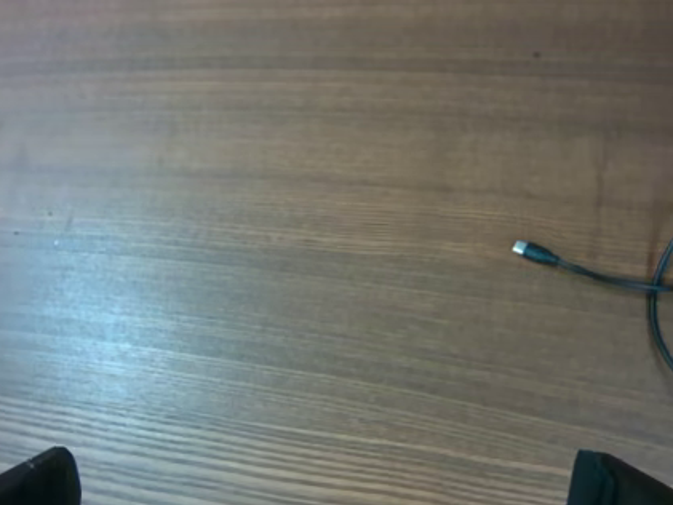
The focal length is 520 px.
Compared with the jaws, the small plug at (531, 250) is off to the right.
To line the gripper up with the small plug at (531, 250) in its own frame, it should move 12 centimeters right and 4 centimeters down.
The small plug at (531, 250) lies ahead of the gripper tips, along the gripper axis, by 24 centimeters.
